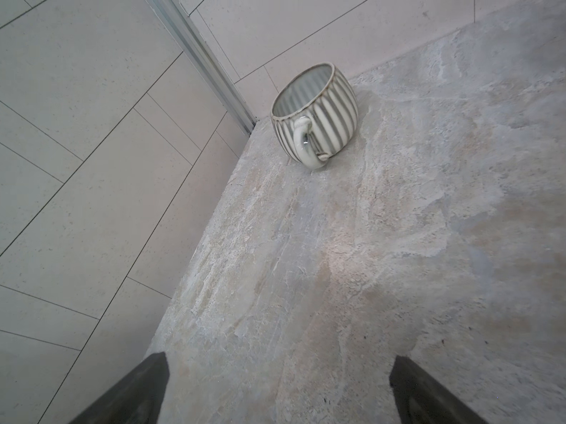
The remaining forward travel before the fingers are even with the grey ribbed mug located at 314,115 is 8.2 in.
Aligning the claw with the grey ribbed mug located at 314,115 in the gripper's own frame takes 1.4 in right and 2.7 in up.
